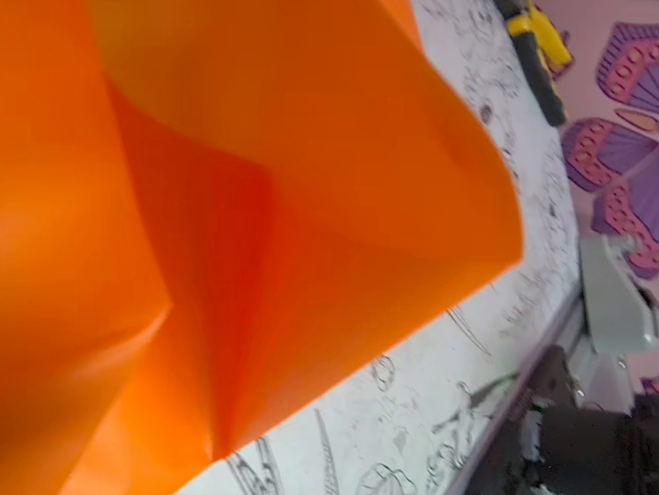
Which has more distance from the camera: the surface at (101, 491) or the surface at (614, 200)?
The surface at (614, 200).
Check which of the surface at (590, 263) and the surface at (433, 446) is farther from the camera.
The surface at (590, 263).
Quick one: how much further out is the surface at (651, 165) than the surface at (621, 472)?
232 mm.
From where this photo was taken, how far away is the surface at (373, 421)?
285 mm.
